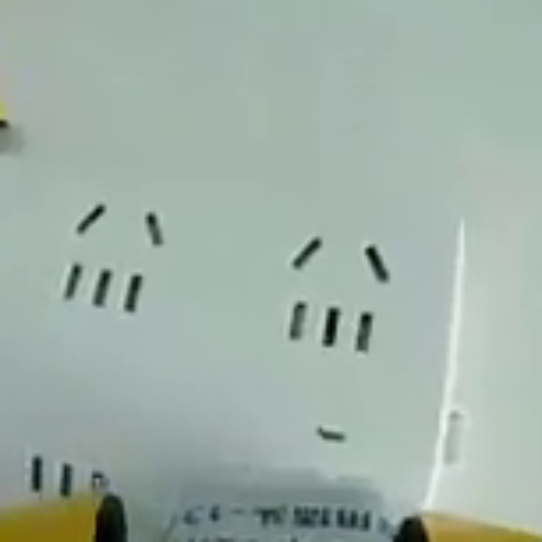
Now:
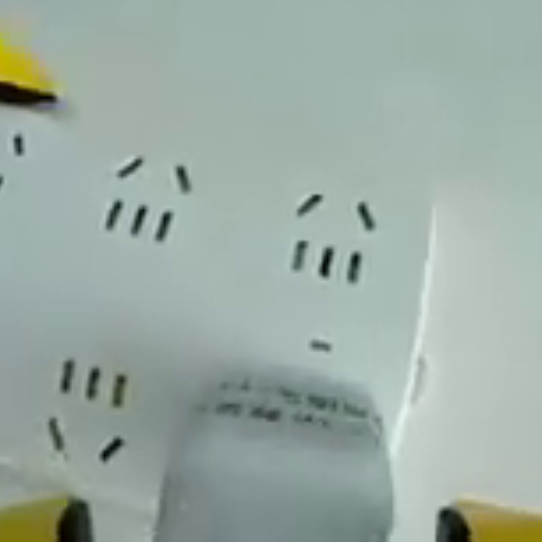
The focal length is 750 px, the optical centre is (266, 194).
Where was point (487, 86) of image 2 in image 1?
[498, 20]
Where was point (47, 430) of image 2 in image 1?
hidden
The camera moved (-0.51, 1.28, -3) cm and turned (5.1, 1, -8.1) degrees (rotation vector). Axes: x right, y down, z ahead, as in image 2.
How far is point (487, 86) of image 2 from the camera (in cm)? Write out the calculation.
In image 1: (498, 20)
Lens distortion: too large to triangulate
Depth: about 21.8 cm
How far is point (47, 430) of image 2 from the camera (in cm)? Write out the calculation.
In image 1: hidden, so can't triangulate
Depth: about 16.6 cm
